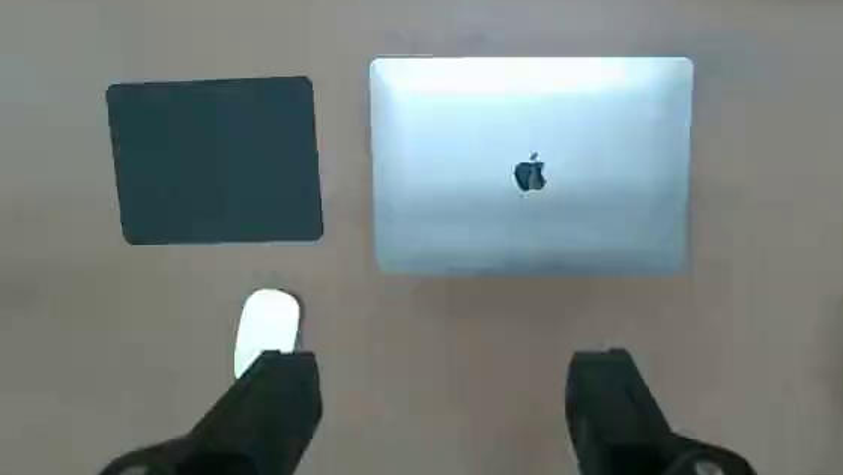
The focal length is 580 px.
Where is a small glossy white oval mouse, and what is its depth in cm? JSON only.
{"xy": [268, 325], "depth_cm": 57.9}
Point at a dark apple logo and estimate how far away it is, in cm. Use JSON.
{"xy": [529, 173], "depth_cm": 56.0}
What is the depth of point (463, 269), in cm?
57.8
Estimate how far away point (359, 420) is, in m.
0.612
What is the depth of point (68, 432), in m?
0.623
